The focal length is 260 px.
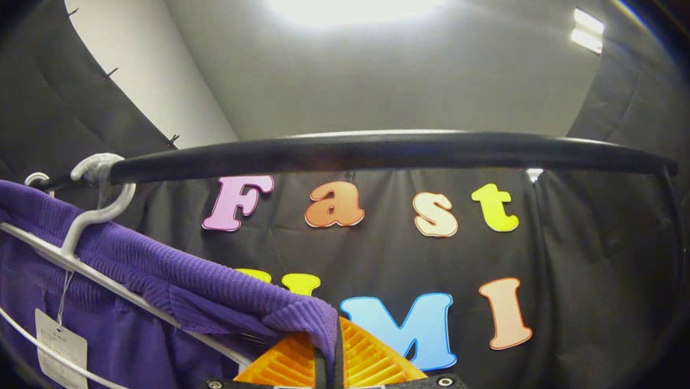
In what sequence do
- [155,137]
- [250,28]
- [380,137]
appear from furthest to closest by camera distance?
[250,28] → [155,137] → [380,137]

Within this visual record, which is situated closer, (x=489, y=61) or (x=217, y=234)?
(x=217, y=234)

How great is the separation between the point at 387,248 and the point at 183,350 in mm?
748

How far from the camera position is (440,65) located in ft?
6.362

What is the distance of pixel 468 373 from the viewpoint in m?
0.463

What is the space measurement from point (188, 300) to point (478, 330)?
2.472ft

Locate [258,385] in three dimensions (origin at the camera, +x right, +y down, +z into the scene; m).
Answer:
(-0.029, 0.076, 0.061)

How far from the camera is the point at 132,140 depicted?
1.047 meters

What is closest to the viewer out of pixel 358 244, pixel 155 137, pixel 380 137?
pixel 380 137

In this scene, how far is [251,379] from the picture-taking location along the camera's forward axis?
7.0 cm

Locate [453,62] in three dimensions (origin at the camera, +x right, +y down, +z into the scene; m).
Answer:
(1.008, -1.360, 1.879)

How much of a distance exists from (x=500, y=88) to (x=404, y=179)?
2.002 metres

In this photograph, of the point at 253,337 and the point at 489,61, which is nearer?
the point at 253,337

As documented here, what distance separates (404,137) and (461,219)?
35.46 inches

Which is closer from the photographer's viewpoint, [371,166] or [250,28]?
[371,166]

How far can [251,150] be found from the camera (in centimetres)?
10.0

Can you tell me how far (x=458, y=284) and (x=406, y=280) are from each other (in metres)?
0.166

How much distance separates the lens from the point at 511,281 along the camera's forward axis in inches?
25.87

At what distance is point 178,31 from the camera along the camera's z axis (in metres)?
1.552

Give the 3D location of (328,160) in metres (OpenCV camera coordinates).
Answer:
(-0.006, -0.015, 0.097)

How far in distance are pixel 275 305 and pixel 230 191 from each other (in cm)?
106.3

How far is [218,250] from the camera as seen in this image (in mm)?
848

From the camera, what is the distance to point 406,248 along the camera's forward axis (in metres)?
0.808
